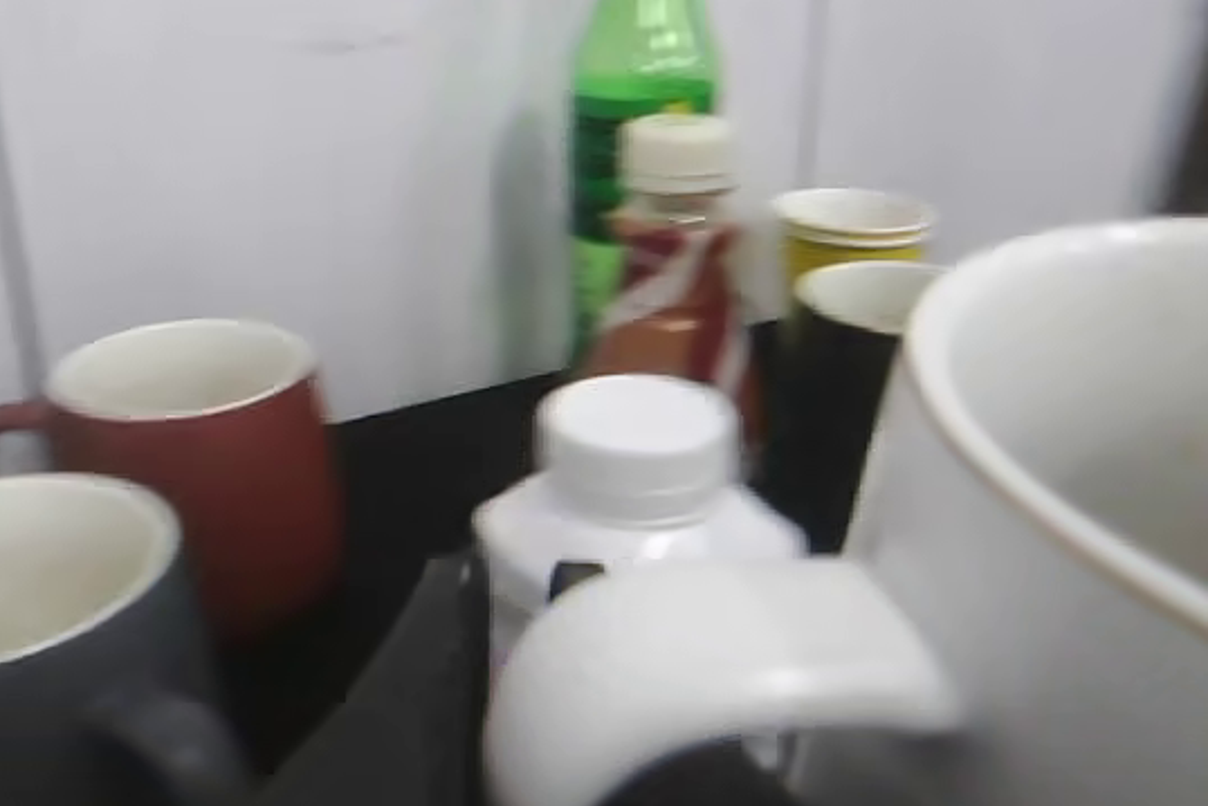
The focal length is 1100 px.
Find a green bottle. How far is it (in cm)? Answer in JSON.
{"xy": [647, 59], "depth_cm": 41.4}
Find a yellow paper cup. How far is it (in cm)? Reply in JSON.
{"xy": [831, 223], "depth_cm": 53.0}
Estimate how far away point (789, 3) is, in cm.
54.5
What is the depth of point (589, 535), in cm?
22.1
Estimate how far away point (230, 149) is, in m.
0.423
